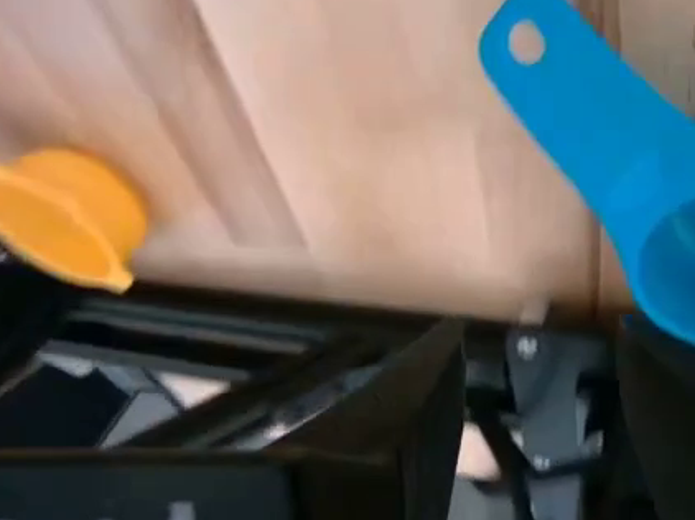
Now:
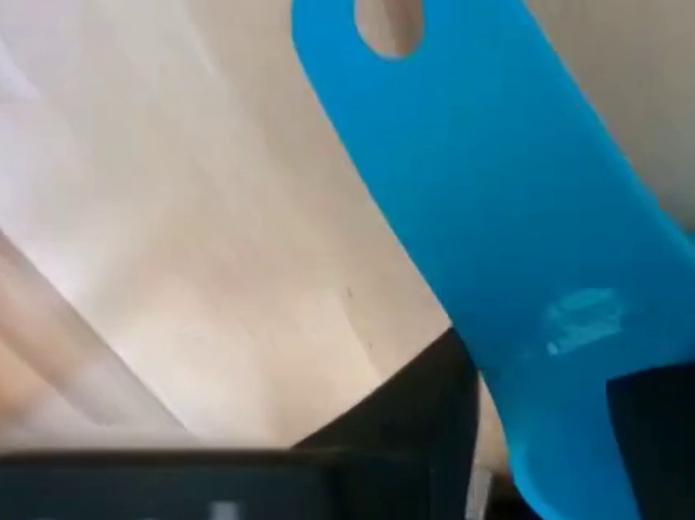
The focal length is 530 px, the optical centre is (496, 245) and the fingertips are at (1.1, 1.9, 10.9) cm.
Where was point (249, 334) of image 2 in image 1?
[391, 165]
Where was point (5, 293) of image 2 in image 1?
[199, 106]
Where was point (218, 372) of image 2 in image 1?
[352, 197]
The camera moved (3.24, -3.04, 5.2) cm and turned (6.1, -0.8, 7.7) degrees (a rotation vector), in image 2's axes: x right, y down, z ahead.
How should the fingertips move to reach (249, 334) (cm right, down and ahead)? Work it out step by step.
Match in image 1: (391, 165)
Lens distortion: small
Corrected for the turn = (391, 165) rotated by (-6.1, 0.8, -7.7) degrees = (394, 236)
Shift in x = 394 - 249 = 145 px
Pixels from centre = 394 - 496 = -102 px
Depth = (focal length * move right - pixels from centre * move ahead) / shift = (530 * 3.24 - (-102) * 5.2) / 145 = (1717.2 - (-530.4)) / 145 = 2247.6 / 145 = 15.5 cm
Right of the camera = (x - centre x) * depth / focal length = (249 - 496) * 15.5 / 530 = -7.2 cm
Down from the camera = (y - centre y) * depth / focal length = (334 - 245) * 15.5 / 530 = 2.6 cm
From the fingertips = (right, down, depth) - fingertips = (-7.2, 2.6, 15.5) - (1.1, 1.9, 10.9) = (-8.3, 0.7, 4.6) cm
Between the fingers? no
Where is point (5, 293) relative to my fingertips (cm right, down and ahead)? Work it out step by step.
Match in image 1: (199, 106)
Lens distortion: small
Corrected for the turn = (199, 106) rotated by (-6.1, 0.8, -7.7) degrees = (202, 205)
Shift in x = 202 - 5 = 197 px
Pixels from centre = 202 - 496 = -294 px
Depth = (focal length * move right - pixels from centre * move ahead) / shift = (530 * 3.24 - (-294) * 5.2) / 197 = (1717.2 - (-1528.8)) / 197 = 3246 / 197 = 16.5 cm
Right of the camera ~ -15.5 cm
Down from the camera ~ 1.5 cm
From the fingertips = (right, down, depth) - fingertips = (-15.5, 1.5, 16.5) - (1.1, 1.9, 10.9) = (-16.6, -0.4, 5.6) cm
Between the fingers? no
